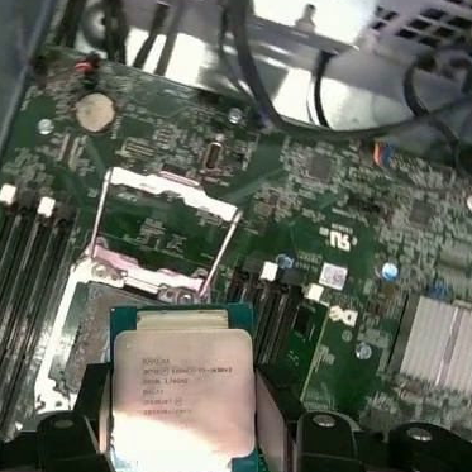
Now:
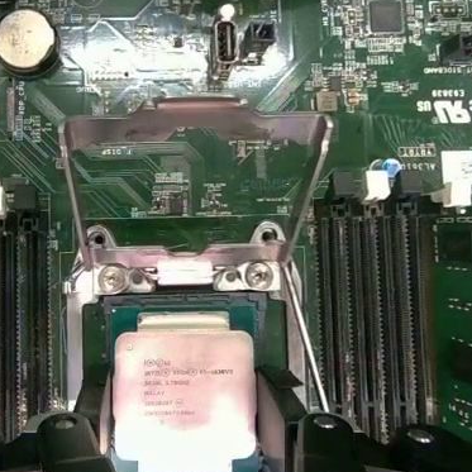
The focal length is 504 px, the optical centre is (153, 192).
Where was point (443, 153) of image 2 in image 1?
[325, 264]
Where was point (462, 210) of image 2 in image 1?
[311, 302]
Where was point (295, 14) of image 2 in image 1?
[265, 149]
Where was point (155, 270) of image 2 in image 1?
[126, 273]
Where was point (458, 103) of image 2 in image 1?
[346, 236]
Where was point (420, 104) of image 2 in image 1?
[322, 229]
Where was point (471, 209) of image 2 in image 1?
[315, 303]
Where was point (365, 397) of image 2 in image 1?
hidden
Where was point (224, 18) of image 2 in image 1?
[216, 142]
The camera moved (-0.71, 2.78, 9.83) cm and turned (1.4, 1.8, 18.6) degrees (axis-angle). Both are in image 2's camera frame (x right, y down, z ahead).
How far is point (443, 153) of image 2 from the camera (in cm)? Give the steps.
In image 1: (325, 264)
Lens distortion: small
With the camera's turn undone = (325, 264) rotated by (-1.4, -1.8, -18.6) degrees = (324, 220)
Disparity in x = 324 - 443 = -119 px
Pixels from centre = 324 - 153 = 171 px
Depth = (focal length * move right - pixels from centre * move ahead) / disparity = (504 * (-0.71) - 171 * 9.83) / (-119) = (-357.84 - 1680.93) / (-119) = -2038.77 / (-119) = 17.1 cm
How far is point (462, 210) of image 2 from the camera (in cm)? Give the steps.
In image 1: (311, 302)
Lens distortion: small
With the camera's turn undone = (311, 302) rotated by (-1.4, -1.8, -18.6) degrees = (323, 260)
Disparity in x = 323 - 462 = -139 px
Pixels from centre = 323 - 153 = 170 px
Depth = (focal length * move right - pixels from centre * move ahead) / disparity = (504 * (-0.71) - 170 * 9.83) / (-139) = (-357.84 - 1671.1) / (-139) = -2028.94 / (-139) = 14.6 cm
